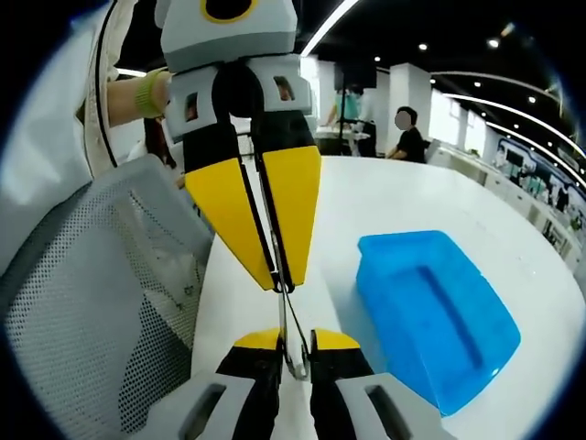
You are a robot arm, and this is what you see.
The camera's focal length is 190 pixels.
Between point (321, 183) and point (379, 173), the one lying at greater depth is point (379, 173).
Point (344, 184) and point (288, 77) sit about 394mm from each other.
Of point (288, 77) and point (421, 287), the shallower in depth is point (288, 77).
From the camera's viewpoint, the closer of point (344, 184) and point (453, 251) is point (453, 251).
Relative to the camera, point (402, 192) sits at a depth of 420mm.
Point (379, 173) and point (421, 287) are 458mm apart.
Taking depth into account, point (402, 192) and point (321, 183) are 204mm apart.
